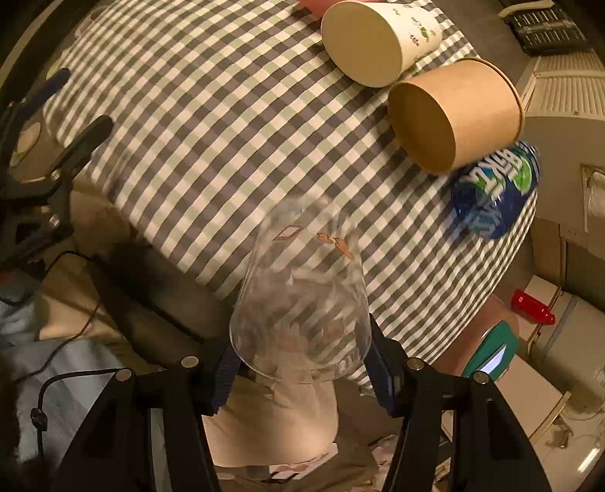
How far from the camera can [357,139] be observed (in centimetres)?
16.7

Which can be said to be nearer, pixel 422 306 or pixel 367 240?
pixel 367 240

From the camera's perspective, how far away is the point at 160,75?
124mm

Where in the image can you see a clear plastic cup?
(303, 293)

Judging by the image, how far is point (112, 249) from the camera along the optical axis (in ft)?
1.616

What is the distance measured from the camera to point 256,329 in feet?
0.269

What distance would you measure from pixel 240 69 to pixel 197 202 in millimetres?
106

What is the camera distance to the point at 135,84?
0.120 m

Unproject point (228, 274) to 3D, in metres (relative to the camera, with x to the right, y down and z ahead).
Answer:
(-0.056, 0.021, 0.175)

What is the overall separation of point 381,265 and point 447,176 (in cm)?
11.0

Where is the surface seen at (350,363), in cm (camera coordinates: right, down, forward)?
(2.0, 4.7, 8.7)

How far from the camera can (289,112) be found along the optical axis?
15.3 centimetres

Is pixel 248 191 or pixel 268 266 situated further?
pixel 248 191

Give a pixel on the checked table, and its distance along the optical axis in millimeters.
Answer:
(210, 123), 145 millimeters

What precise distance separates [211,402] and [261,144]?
15.5 centimetres

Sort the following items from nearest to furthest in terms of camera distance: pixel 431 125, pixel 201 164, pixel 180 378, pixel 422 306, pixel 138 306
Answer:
pixel 180 378 → pixel 431 125 → pixel 201 164 → pixel 422 306 → pixel 138 306

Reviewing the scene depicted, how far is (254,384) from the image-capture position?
1.214 feet

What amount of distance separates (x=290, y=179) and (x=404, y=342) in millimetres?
205

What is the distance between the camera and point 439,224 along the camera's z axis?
20.1cm
